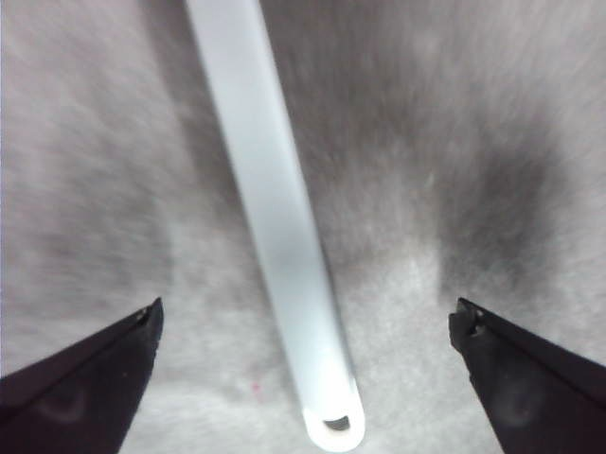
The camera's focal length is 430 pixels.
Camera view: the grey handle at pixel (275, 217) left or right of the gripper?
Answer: Left
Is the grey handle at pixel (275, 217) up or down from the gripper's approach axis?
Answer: Up
